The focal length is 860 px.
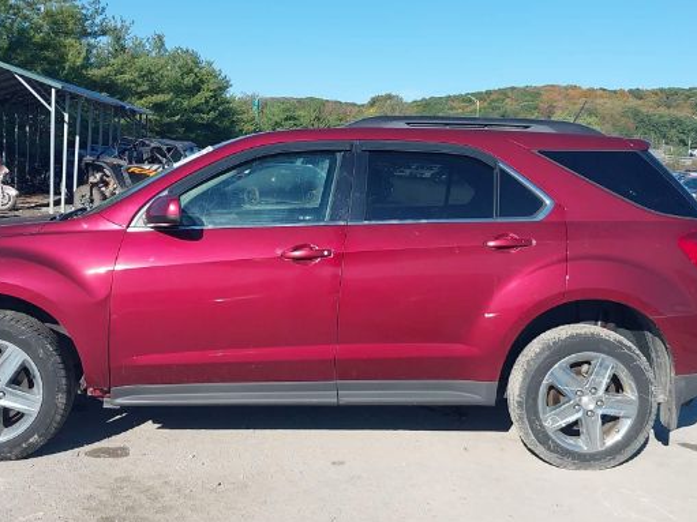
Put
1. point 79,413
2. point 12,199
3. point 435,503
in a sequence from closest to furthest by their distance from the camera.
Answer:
point 435,503 → point 79,413 → point 12,199

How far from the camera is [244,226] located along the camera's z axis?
181 inches

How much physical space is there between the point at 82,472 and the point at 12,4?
97.2ft

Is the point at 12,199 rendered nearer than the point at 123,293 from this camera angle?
No

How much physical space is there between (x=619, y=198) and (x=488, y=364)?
119 centimetres

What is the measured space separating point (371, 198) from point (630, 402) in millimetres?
1788

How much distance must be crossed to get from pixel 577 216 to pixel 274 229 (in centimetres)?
165

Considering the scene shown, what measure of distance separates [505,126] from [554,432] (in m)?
1.77

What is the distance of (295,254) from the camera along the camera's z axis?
4.50 m

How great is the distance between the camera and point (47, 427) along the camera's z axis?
4.60 metres

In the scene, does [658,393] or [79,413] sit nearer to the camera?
[658,393]

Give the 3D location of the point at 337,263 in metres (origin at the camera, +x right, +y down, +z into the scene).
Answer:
(-0.06, 0.01, 4.51)

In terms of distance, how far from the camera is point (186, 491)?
4372 mm

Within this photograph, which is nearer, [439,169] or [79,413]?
[439,169]

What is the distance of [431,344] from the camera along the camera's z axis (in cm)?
458

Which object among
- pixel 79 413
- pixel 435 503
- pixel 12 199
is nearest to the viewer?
pixel 435 503

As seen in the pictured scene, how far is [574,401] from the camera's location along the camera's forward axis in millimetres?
4656

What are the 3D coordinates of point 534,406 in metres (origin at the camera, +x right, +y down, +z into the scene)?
(1.00, 0.78, 4.63)

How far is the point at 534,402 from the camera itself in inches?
182

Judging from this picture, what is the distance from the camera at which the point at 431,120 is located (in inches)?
201

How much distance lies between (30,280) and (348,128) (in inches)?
75.1

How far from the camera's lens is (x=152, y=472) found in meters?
4.62

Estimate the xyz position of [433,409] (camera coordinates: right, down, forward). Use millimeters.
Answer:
(575, 1004, 5848)
